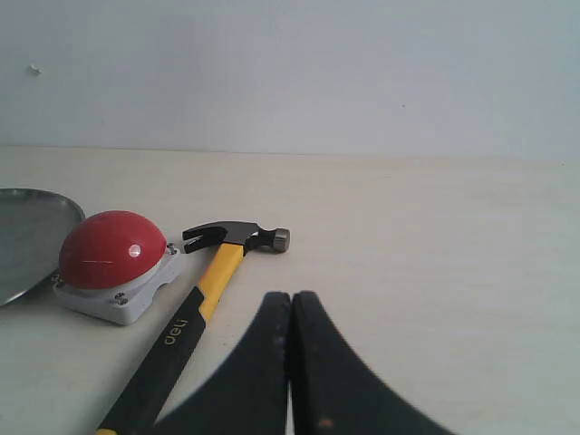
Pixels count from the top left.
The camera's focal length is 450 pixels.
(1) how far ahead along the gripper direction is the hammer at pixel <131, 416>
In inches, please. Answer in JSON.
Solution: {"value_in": 4.3}
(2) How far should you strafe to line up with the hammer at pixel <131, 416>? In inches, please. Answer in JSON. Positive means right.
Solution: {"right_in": -3.7}
